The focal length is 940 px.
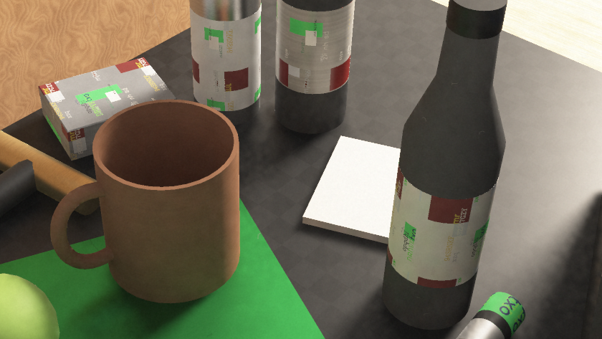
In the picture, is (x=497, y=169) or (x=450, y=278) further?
(x=450, y=278)

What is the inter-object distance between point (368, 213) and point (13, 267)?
253 mm

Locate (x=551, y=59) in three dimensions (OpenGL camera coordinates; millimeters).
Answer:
(231, 101, -870)

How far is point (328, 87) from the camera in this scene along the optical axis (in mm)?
746

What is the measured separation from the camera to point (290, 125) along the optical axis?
0.774 meters

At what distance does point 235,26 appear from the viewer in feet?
2.354

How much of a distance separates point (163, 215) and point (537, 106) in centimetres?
38.2

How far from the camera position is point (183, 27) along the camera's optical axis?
1086 mm

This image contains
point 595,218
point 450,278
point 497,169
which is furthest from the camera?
point 595,218

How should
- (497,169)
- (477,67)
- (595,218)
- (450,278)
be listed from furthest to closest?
(595,218) → (450,278) → (497,169) → (477,67)

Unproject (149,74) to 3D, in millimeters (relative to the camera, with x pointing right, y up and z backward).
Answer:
(-125, 79, -779)

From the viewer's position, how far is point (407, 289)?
60.3cm

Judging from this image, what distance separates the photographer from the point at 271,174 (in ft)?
2.403

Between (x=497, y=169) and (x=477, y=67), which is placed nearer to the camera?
(x=477, y=67)

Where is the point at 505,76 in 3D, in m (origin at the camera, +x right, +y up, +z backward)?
(0.183, 0.083, -0.847)

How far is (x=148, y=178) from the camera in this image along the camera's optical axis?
66.7 cm

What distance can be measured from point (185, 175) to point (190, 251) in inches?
3.41

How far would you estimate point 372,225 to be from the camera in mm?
683

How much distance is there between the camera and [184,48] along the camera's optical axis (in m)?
0.863

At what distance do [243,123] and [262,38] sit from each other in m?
0.132

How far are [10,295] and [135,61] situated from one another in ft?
0.984

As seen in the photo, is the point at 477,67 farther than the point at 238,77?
No
